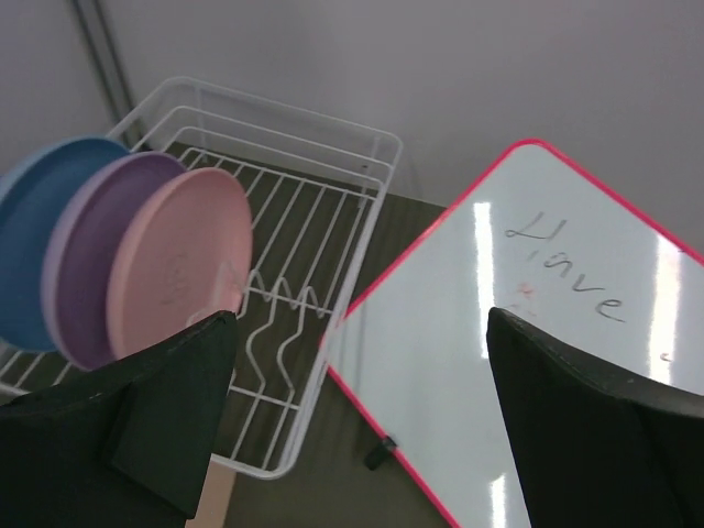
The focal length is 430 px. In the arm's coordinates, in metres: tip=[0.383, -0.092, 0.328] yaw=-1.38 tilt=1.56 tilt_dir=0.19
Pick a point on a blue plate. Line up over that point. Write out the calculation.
Blue plate: at (40, 186)
Spot straight below the gripper: (304, 497)
Error right in the picture: about -0.234 m
Error up in the picture: about 0.178 m
Picture right, in the arm's axes = (cos(yaw), sin(yaw)) = (cos(-1.38), sin(-1.38)) = (0.190, -0.982)
Picture up, in the arm's axes = (-sin(yaw), cos(yaw)) = (0.982, 0.190)
Move = error right * picture right + error up * picture up = -0.234 * (0.190, -0.982) + 0.178 * (0.982, 0.190) = (0.130, 0.264) m
New position = tip + move = (0.383, -0.092) + (0.130, 0.264) = (0.513, 0.172) m
Length of the move = sqrt(0.130^2 + 0.264^2) = 0.294 m
Lined up already (within 0.02 m)? 0.294 >= 0.02, so no
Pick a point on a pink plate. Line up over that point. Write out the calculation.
Pink plate: at (184, 252)
Spot straight below the gripper: (304, 497)
Error right in the picture: about -0.131 m
Error up in the picture: about 0.175 m
Picture right, in the arm's axes = (cos(yaw), sin(yaw)) = (cos(-1.38), sin(-1.38)) = (0.190, -0.982)
Picture up, in the arm's axes = (-sin(yaw), cos(yaw)) = (0.982, 0.190)
Move = error right * picture right + error up * picture up = -0.131 * (0.190, -0.982) + 0.175 * (0.982, 0.190) = (0.147, 0.162) m
New position = tip + move = (0.383, -0.092) + (0.147, 0.162) = (0.530, 0.070) m
Length of the move = sqrt(0.147^2 + 0.162^2) = 0.219 m
Lined up already (within 0.02 m)? 0.219 >= 0.02, so no
